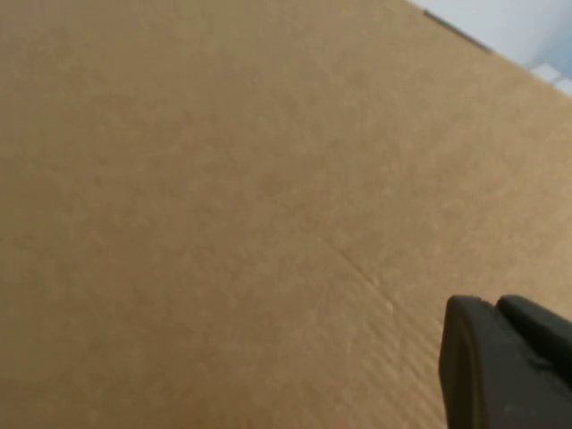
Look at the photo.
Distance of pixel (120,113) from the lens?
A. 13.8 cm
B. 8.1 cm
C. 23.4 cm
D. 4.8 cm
C. 23.4 cm
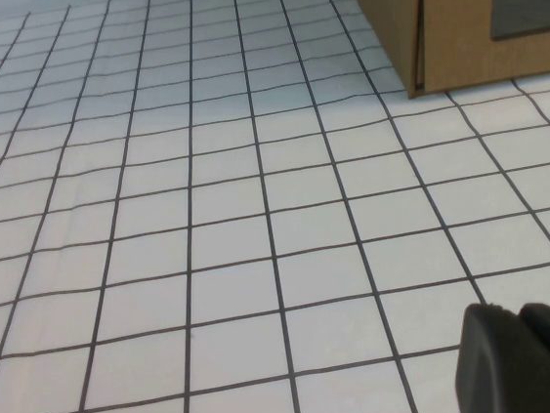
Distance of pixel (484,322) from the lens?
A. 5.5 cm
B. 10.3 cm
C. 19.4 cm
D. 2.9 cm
B. 10.3 cm
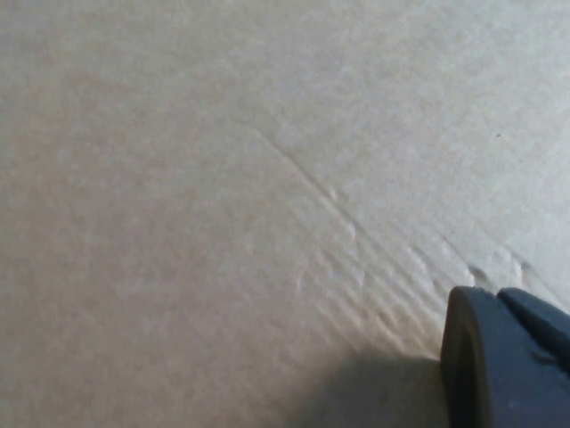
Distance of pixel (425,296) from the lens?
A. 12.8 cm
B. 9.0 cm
A. 12.8 cm
